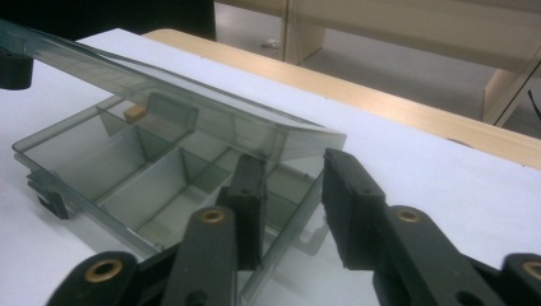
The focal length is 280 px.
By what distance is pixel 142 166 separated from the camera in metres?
0.238

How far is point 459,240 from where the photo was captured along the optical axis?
19.8cm

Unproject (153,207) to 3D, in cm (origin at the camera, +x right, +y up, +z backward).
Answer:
(-8.3, -3.8, -19.7)

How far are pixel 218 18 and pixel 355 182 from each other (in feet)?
9.542

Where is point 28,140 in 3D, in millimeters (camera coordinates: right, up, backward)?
(-168, 9, -191)

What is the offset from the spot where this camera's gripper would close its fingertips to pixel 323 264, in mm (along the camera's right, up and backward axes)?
(26, -64, -69)

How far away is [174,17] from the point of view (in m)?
1.234

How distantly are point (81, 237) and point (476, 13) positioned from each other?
1.574 m

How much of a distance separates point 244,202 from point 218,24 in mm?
2730

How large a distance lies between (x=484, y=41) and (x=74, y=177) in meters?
1.593

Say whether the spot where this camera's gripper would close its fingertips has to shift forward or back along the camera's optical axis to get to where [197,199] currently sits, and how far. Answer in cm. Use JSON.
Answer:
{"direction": "forward", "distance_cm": 10.1}

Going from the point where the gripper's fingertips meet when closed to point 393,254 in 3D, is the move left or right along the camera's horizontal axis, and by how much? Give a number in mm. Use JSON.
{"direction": "right", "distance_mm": 18}

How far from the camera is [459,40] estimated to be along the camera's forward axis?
1.275 metres

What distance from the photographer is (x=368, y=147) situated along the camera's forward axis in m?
0.270

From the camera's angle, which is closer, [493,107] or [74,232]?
[74,232]

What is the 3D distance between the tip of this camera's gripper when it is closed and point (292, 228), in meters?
0.052

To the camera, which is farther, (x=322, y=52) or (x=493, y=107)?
(x=322, y=52)

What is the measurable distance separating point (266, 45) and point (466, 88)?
4.706ft

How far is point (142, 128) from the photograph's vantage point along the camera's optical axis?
218 millimetres

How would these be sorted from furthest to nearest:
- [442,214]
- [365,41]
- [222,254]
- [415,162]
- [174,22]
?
[365,41]
[174,22]
[415,162]
[442,214]
[222,254]

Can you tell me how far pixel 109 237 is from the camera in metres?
0.189

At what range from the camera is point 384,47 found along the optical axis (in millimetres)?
2245

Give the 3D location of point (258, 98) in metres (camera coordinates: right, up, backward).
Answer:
(-0.013, 0.066, -0.329)

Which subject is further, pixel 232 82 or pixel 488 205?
pixel 232 82

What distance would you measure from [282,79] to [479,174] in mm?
267

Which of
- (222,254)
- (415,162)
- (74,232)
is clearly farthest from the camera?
(415,162)

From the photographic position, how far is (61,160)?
0.202 metres
